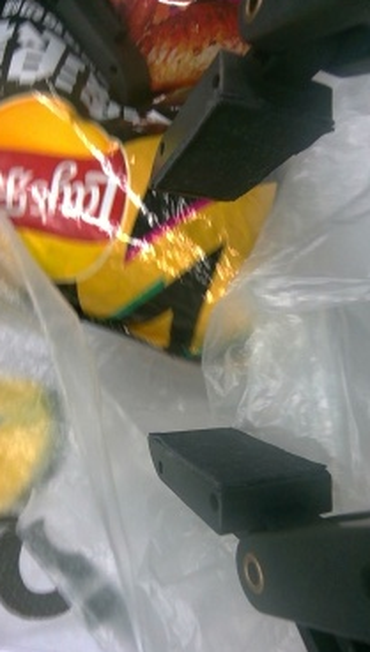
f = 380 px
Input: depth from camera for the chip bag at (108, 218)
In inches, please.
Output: 5.7 inches
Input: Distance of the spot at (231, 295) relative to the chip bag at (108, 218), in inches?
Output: 2.2 inches
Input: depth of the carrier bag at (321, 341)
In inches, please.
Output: 6.0 inches
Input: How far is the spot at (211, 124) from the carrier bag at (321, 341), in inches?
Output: 3.9 inches
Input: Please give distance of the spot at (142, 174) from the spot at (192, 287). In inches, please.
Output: 1.8 inches
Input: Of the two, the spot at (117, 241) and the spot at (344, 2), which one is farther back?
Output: the spot at (117, 241)
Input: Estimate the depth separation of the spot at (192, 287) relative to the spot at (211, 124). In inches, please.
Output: 2.9 inches
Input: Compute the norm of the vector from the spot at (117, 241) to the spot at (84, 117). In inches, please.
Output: 1.8 inches
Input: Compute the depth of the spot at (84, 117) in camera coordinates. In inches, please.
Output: 5.6 inches
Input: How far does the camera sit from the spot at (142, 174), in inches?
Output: 5.7 inches
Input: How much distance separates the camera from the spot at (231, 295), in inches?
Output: 6.2 inches
